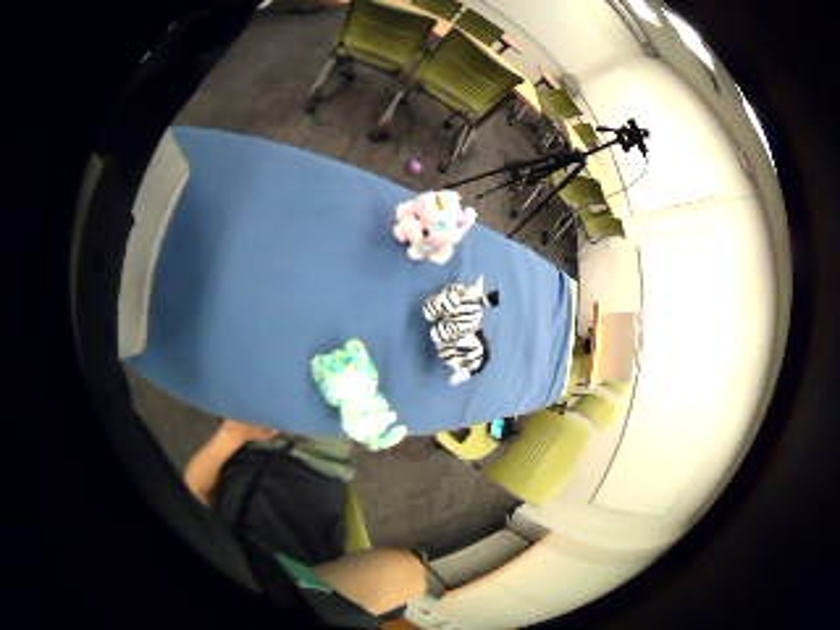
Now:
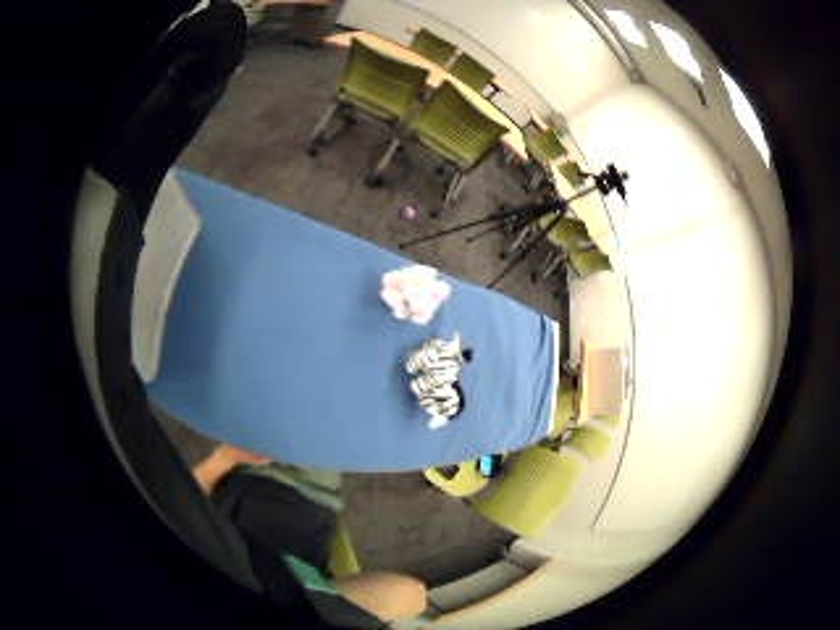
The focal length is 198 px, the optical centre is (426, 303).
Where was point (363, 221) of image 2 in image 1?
hidden
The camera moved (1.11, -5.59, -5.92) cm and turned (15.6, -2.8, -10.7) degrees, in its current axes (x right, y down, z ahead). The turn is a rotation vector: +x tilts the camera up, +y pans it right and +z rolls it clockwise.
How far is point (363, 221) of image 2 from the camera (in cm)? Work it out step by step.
Same point in image 1: hidden, so can't triangulate
Depth by eye ≈ 124.1 cm
